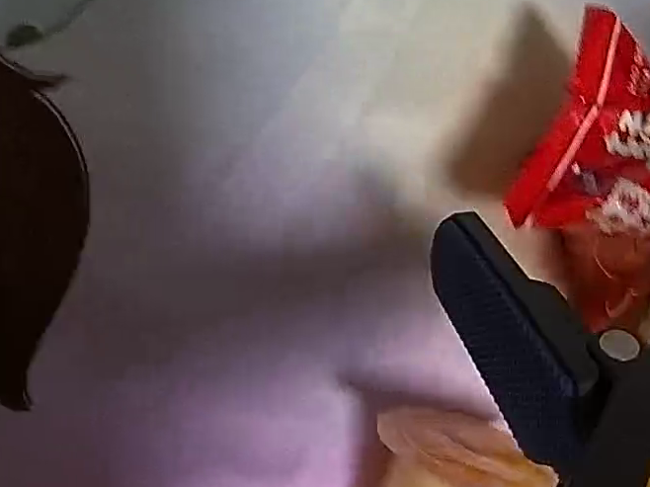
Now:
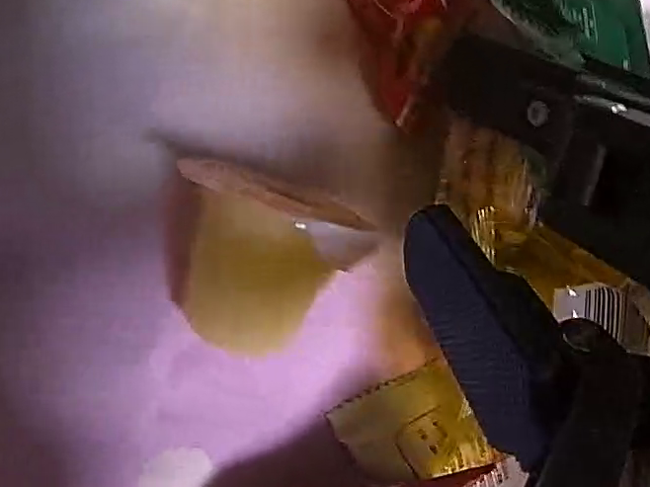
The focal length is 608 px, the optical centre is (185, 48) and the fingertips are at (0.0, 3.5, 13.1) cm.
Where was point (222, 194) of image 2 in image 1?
[412, 462]
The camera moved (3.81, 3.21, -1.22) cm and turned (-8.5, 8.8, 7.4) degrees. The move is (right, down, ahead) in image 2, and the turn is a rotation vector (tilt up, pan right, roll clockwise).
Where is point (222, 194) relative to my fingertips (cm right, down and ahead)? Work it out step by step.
In image 1: (412, 462)
Lens distortion: too large to triangulate
Depth by eye ≈ 13.1 cm
Right of the camera = (x - centre x) * depth / focal length = (222 - 185) * 13.1 / 608 = 0.8 cm
Down from the camera = (y - centre y) * depth / focal length = (194 - 48) * 13.1 / 608 = 3.1 cm
From the fingertips = (right, down, depth) - fingertips = (0.8, 3.1, 13.1) - (0.0, 3.5, 13.1) = (0.8, -0.4, 0.0) cm
If I closed now, would that point be between the fingertips? yes
